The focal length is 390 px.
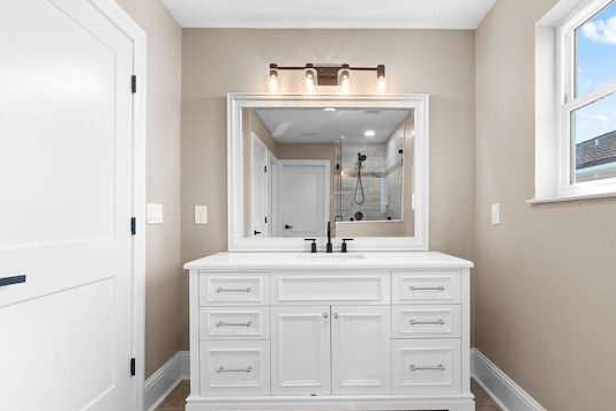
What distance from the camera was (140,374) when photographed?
211cm

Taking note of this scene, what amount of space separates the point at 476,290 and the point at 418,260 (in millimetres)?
785

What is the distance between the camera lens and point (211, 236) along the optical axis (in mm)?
2711

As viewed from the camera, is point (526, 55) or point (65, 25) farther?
point (526, 55)

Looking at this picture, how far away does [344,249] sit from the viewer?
2.65 m

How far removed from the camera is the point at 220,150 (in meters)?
2.74

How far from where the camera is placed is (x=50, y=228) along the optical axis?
1.53 meters

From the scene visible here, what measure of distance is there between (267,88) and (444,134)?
126 cm

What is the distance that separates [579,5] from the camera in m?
1.70

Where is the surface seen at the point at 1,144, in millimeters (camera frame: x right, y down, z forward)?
(-981, -193, 1321)

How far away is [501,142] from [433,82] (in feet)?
2.26

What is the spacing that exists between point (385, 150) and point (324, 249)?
806mm

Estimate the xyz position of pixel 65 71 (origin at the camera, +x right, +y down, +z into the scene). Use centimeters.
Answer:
(-95, -53, 162)

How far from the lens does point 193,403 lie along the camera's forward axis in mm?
2013

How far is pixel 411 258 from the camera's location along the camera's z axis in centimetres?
226

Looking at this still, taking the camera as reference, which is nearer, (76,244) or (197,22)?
(76,244)

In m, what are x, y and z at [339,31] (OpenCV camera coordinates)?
(0.22, -1.18, 2.70)

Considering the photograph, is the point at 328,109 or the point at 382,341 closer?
the point at 382,341

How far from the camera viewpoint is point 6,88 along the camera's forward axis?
1.34m

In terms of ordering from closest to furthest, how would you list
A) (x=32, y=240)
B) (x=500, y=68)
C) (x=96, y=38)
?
(x=32, y=240) < (x=96, y=38) < (x=500, y=68)

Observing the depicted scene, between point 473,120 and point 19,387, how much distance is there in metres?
2.77

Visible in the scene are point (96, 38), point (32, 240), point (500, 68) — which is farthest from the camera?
point (500, 68)

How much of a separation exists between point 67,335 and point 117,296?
1.12ft
